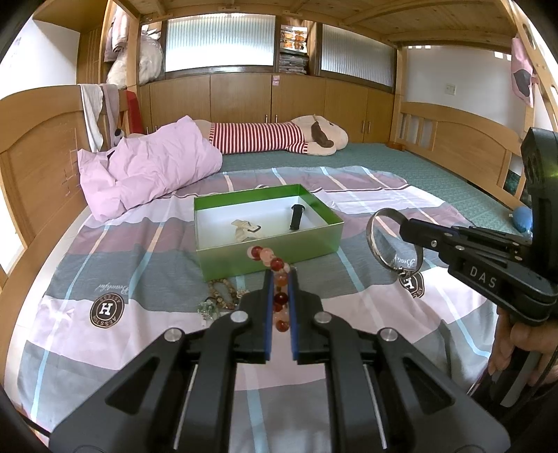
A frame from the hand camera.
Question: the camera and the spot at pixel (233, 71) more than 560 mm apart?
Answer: Yes

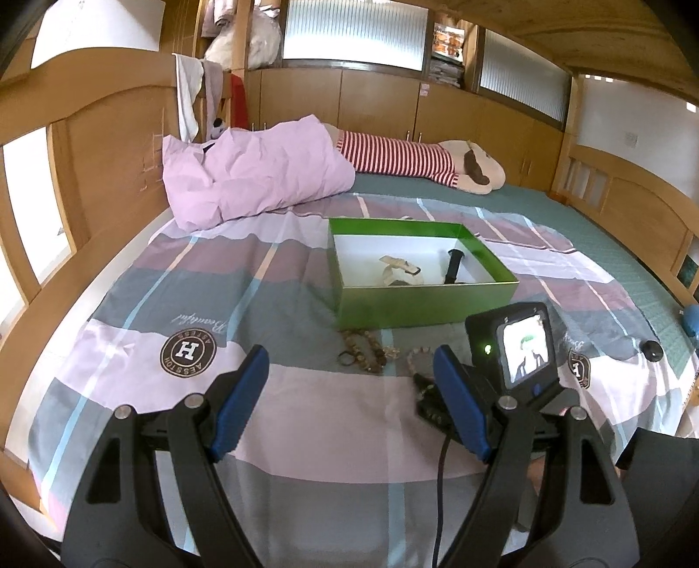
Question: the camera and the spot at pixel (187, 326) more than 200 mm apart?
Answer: Yes

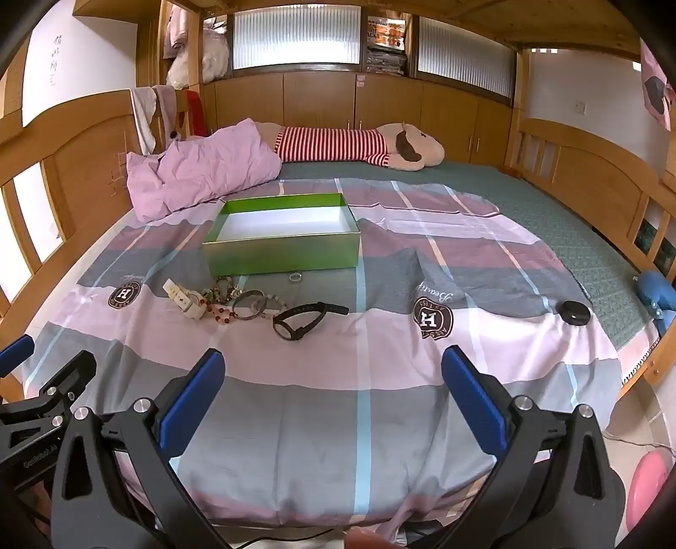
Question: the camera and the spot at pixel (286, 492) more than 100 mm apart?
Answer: Yes

